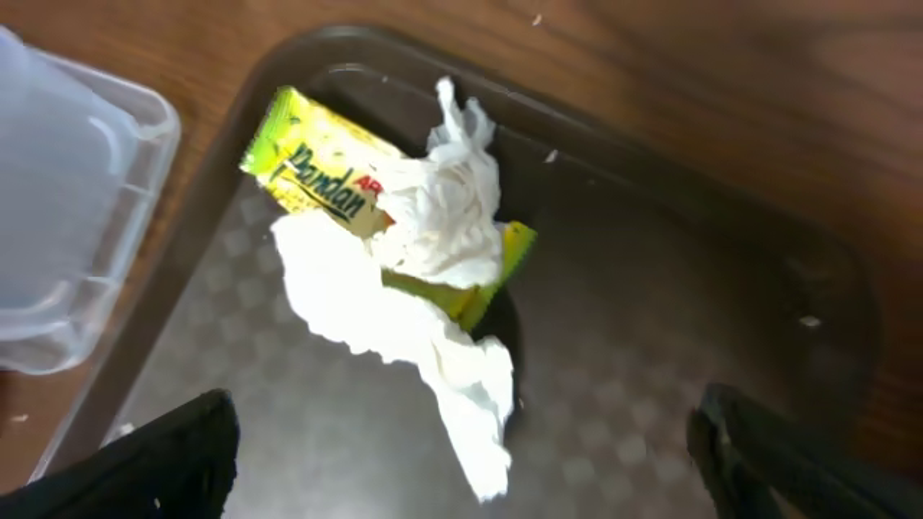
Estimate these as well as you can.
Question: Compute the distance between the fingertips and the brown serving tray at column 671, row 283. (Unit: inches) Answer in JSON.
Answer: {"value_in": 6.3}

